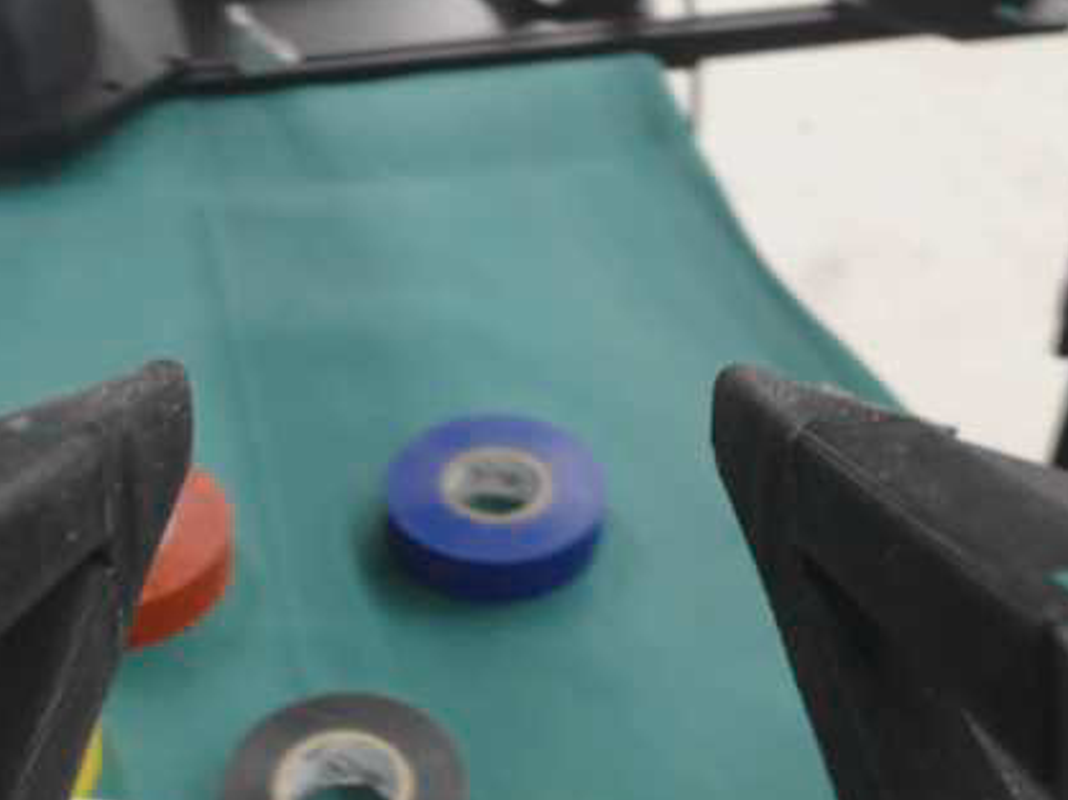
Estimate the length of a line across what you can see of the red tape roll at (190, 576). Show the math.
Actual span ~ 5.4 cm
Opposite edges: (163, 641), (222, 491)
Apparent span = sqrt((222 - 163)**2 + (641 - 491)**2) = 161 px
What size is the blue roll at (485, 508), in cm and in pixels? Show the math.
Actual span ~ 7.1 cm
Opposite edges: (389, 508), (604, 508)
Apparent span = 604 - 389 = 215 px
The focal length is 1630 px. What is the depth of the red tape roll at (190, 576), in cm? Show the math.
Distance = focal length * actual span / apparent span = 1630 * 5.4 / 161 = 54.7 cm
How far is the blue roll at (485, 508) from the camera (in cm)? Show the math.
Distance = focal length * actual span / apparent span = 1630 * 7.1 / 215 = 53.8 cm
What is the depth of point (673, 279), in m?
0.686
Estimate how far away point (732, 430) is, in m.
0.170
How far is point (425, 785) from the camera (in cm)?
44.7
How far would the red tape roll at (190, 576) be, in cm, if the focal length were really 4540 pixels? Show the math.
Distance = focal length * actual span / apparent span = 4540 * 5.4 / 161 = 152.3 cm
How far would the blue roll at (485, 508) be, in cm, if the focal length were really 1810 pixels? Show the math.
Distance = focal length * actual span / apparent span = 1810 * 7.1 / 215 = 59.8 cm
